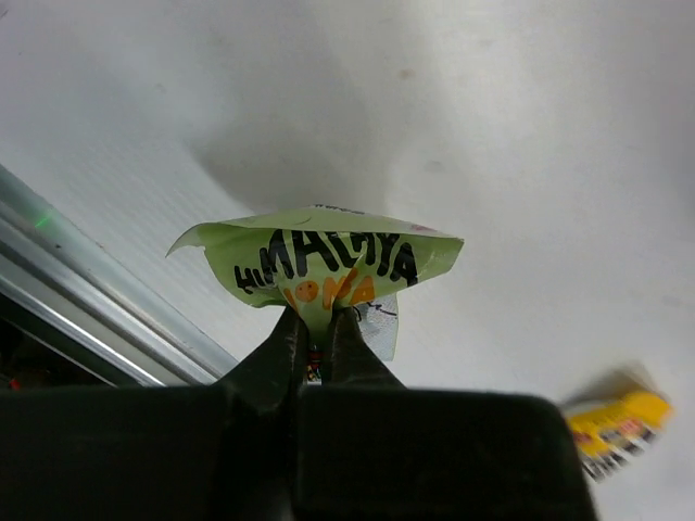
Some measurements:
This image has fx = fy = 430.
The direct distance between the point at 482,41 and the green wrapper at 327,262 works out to 8.1 centimetres.
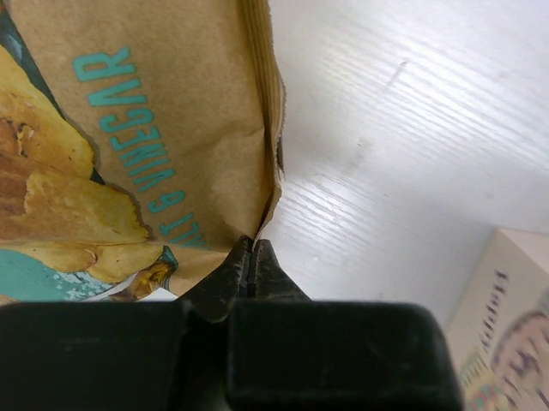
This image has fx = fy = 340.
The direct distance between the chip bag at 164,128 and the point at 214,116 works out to 2.4 centimetres.
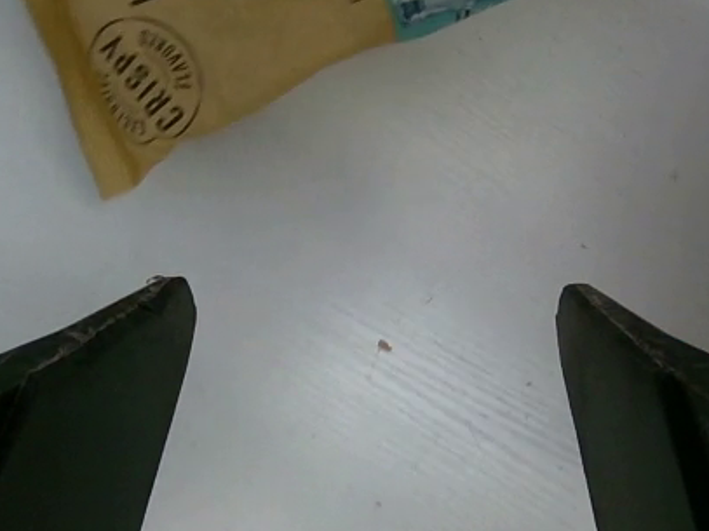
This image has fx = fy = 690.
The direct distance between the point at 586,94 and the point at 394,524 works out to 22.1 centimetres.
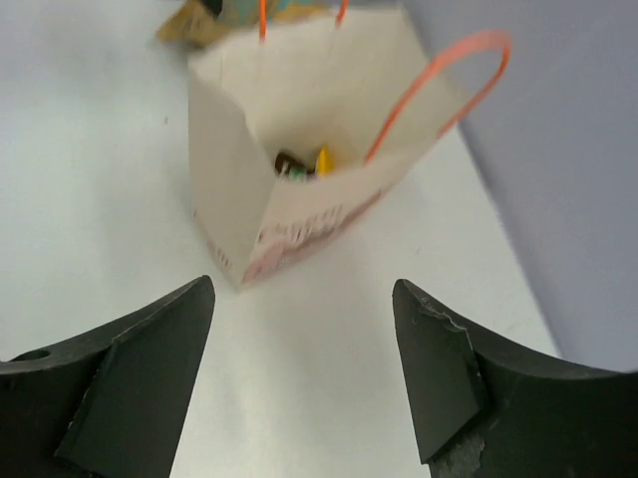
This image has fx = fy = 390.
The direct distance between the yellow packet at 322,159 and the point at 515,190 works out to 32.9 centimetres.
